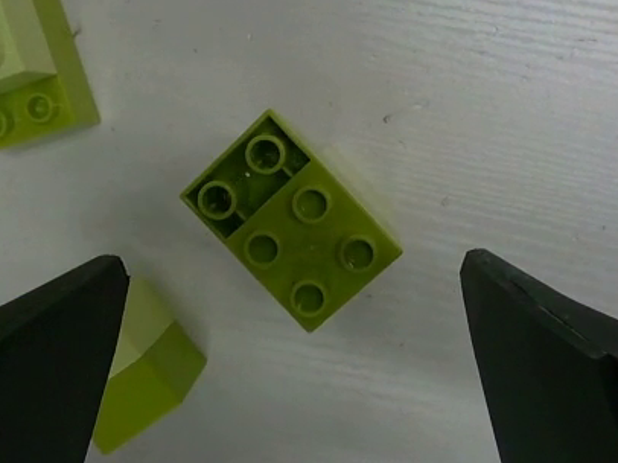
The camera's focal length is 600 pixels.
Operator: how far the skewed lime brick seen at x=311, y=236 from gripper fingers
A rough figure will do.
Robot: 1 centimeter
